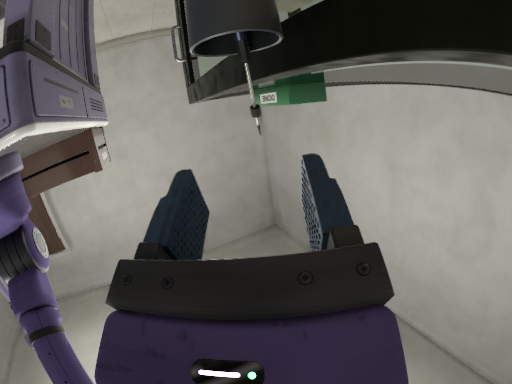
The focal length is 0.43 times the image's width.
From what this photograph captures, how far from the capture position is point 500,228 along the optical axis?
0.627 meters

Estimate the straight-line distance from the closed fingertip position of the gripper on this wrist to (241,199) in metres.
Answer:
2.669

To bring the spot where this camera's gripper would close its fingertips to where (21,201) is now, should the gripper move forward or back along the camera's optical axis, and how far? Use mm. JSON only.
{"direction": "forward", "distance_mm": 125}

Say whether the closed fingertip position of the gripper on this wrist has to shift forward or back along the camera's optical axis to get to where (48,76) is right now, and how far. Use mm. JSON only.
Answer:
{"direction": "forward", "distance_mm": 91}

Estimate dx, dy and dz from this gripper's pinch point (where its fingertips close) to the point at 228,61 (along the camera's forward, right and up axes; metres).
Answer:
(0.188, -0.042, 0.211)

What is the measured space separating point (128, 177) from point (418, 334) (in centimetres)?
310.1

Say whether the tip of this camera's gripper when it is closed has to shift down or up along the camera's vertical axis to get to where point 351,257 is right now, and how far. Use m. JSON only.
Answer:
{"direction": "down", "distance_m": 0.023}

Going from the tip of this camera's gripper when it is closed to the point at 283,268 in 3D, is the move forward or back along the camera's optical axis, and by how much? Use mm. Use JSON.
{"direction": "back", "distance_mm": 68}

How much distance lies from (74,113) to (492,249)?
178.7 centimetres

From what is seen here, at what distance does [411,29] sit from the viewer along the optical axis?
84 mm

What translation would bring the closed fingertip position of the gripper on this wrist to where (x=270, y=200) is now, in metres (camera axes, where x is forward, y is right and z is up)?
(2.873, 0.200, -0.119)

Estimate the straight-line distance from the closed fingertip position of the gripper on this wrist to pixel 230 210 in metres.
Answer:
2.665

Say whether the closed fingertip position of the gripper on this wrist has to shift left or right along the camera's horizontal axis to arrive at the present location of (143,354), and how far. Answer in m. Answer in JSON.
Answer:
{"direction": "left", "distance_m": 0.029}

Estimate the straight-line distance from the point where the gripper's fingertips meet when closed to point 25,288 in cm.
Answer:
46.8

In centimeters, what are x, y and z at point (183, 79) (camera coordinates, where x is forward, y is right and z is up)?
(203.3, -75.9, 117.8)

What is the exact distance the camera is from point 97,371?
0.040 meters

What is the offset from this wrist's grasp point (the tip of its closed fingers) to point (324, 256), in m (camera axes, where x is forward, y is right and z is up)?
(-0.068, 0.024, -0.023)

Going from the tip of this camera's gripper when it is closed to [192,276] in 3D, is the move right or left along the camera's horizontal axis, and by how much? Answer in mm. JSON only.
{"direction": "left", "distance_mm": 17}

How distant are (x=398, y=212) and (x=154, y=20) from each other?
258.1 cm

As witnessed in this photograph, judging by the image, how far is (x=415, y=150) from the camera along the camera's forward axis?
105.5cm
